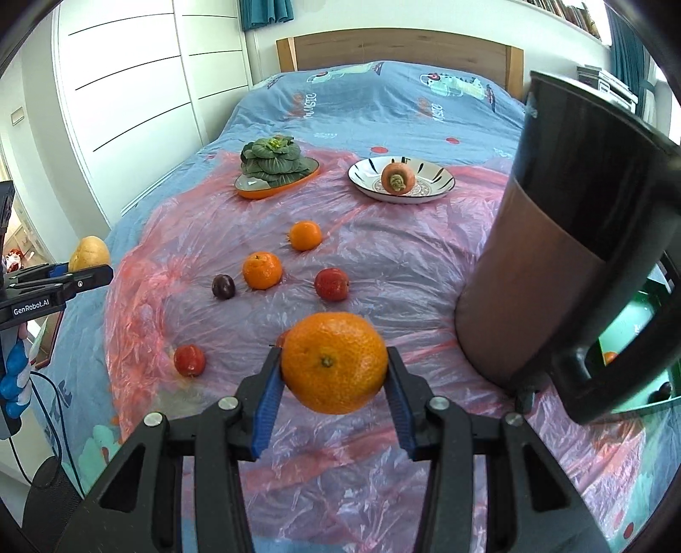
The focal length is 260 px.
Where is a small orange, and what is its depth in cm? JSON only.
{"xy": [334, 357], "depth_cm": 9.2}
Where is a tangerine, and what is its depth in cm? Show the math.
Location: (306, 233)
Edges: (289, 239), (321, 231)
Apparent size = sqrt((321 - 289)^2 + (239 - 231)^2) = 33 px
True size: about 4.2 cm
Depth = focal length * true size / apparent size = 260 * 4.2 / 33 = 33.1 cm
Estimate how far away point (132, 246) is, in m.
0.411
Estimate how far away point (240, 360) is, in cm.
23.5
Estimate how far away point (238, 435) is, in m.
0.066
